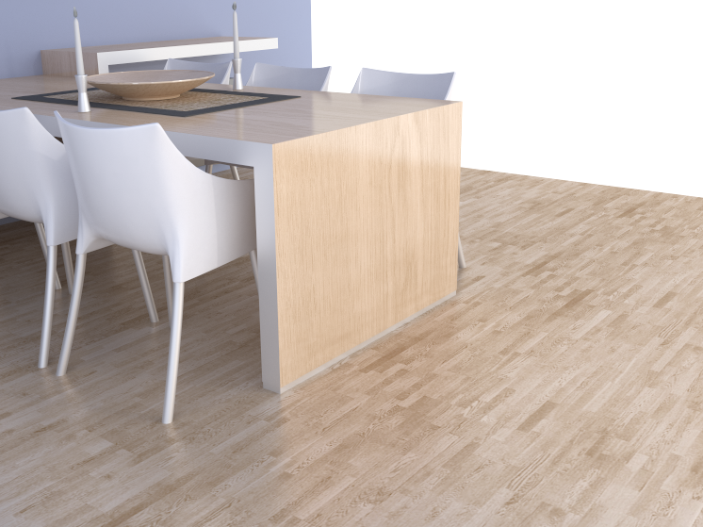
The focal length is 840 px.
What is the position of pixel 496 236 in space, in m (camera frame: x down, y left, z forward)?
(-0.13, -0.66, 3.88)

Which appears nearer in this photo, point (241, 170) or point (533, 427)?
point (533, 427)

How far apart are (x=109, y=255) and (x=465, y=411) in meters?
1.96

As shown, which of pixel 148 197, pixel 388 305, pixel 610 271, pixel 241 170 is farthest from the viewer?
pixel 241 170

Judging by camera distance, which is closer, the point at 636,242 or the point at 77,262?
the point at 77,262

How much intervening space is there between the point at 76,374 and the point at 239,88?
1.41m

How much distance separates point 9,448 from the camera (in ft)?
6.88

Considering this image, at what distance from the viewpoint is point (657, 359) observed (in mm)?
2607

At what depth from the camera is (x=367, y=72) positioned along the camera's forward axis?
11.2ft

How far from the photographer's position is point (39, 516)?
1.83 meters

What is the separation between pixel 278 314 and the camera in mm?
2307

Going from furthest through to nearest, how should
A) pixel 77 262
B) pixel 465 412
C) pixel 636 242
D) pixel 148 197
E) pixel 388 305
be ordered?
pixel 636 242
pixel 388 305
pixel 77 262
pixel 465 412
pixel 148 197

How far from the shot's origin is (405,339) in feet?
9.03

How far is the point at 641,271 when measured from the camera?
3390 mm

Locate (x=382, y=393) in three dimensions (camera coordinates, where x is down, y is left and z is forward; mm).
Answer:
(368, -86, 2390)

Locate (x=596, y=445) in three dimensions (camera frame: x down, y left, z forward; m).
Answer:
(0.45, -0.61, 2.13)

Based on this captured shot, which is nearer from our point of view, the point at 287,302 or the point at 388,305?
the point at 287,302

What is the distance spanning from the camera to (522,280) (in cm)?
330

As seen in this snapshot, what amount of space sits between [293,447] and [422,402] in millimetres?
420

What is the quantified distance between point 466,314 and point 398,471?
1.05m

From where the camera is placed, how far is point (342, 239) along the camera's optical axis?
2491 millimetres

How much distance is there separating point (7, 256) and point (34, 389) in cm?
141

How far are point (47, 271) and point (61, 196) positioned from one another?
0.24 metres
